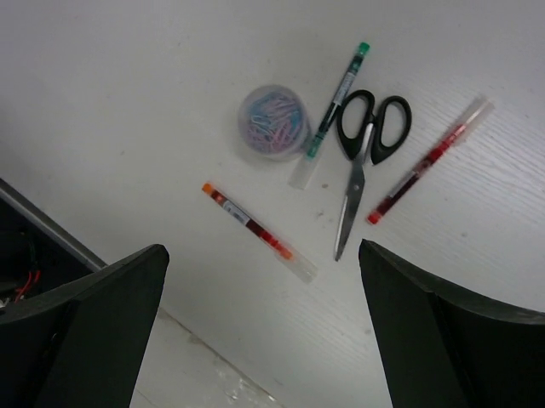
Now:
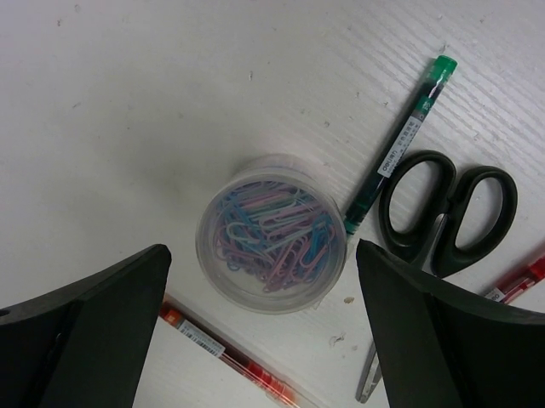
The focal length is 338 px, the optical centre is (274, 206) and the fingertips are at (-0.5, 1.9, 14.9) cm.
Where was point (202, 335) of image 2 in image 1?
[236, 209]
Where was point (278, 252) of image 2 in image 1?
[276, 129]
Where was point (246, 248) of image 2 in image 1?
[260, 130]
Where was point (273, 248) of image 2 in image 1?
[273, 127]
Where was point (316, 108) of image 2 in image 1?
[301, 74]
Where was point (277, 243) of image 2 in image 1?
[275, 124]
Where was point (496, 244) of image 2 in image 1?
[403, 140]
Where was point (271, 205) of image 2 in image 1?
[272, 104]
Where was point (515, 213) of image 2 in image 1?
[412, 121]
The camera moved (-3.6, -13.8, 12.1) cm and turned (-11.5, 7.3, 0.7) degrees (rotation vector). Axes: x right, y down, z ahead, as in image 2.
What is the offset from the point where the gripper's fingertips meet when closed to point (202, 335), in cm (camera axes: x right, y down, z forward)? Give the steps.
In image 1: (236, 209)
Lens distortion: small
Corrected for the turn = (236, 209) rotated by (11.5, -7.3, -0.7) degrees = (190, 140)
Disparity in y = 140 - 335 = -195 px
Pixels from centre = 140 - 206 = -66 px
Depth = (focal length * move down - pixels from centre * move ahead) / disparity = (338 * (-13.8) - (-66) * 12.1) / (-195) = (-4664.4 - (-798.6)) / (-195) = -3865.8 / (-195) = 19.8 cm
Right of the camera = (x - centre x) * depth / focal length = (202 - 274) * 19.8 / 338 = -4.2 cm
Down from the camera = (y - centre y) * depth / focal length = (335 - 206) * 19.8 / 338 = 7.6 cm
Offset = (right, down, depth) - fingertips = (-4.2, 7.6, 19.8) - (-0.5, 1.9, 14.9) = (-3.7, 5.7, 4.9) cm
Between the fingers? no
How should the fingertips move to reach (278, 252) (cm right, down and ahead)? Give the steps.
In image 1: (276, 129)
Lens distortion: small
Corrected for the turn = (276, 129) rotated by (11.5, -7.3, -0.7) degrees = (230, 52)
Disparity in y = 52 - 252 = -200 px
Pixels from centre = 52 - 206 = -154 px
Depth = (focal length * move down - pixels from centre * move ahead) / disparity = (338 * (-13.8) - (-154) * 12.1) / (-200) = (-4664.4 - (-1863.4)) / (-200) = -2801 / (-200) = 14.0 cm
Right of the camera = (x - centre x) * depth / focal length = (278 - 274) * 14.0 / 338 = 0.2 cm
Down from the camera = (y - centre y) * depth / focal length = (252 - 206) * 14.0 / 338 = 1.9 cm
Offset = (right, down, depth) - fingertips = (0.2, 1.9, 14.0) - (-0.5, 1.9, 14.9) = (0.7, 0.0, -0.9) cm
Between the fingers? yes
